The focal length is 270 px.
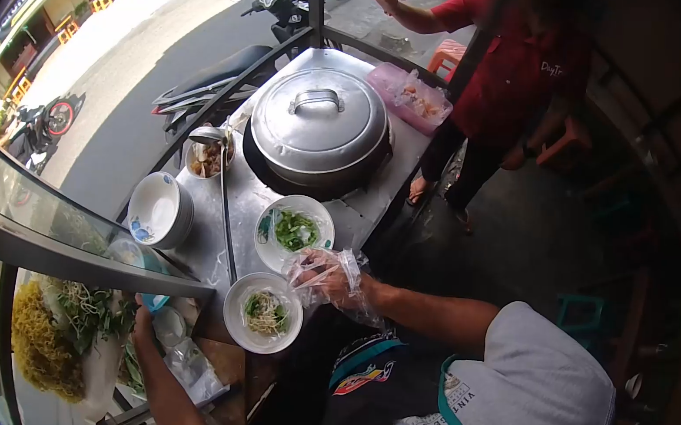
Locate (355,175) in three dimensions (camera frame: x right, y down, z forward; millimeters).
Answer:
(39, -94, 681)

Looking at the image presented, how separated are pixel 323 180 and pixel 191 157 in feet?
1.20

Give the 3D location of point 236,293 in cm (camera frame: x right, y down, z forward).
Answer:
(-22.7, 17.3, 53.0)

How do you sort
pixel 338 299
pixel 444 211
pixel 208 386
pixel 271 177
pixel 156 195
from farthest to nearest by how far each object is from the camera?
1. pixel 444 211
2. pixel 271 177
3. pixel 156 195
4. pixel 208 386
5. pixel 338 299

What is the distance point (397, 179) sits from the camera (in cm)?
69.2

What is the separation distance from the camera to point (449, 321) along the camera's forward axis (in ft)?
1.15

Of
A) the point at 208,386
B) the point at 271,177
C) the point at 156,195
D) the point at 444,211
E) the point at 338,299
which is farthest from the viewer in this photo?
the point at 444,211

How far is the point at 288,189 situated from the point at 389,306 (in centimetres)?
42.0

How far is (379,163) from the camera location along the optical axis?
69.2 cm

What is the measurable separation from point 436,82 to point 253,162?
56.2 cm

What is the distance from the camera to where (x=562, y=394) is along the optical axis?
0.12m

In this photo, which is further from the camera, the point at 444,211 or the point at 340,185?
the point at 444,211

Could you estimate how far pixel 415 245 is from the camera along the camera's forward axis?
1.55 metres

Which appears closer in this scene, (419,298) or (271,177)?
(419,298)

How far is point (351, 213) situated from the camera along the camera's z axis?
65.9 cm

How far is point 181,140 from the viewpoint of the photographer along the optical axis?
0.62 meters

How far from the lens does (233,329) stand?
500 millimetres

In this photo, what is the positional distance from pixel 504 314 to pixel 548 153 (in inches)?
82.32

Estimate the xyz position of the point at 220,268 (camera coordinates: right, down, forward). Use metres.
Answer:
(-0.302, 0.139, 0.615)

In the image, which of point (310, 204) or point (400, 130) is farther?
point (400, 130)

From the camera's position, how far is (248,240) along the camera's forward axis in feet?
2.11

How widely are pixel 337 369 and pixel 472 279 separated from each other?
135.1 cm

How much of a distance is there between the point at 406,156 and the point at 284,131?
0.33m
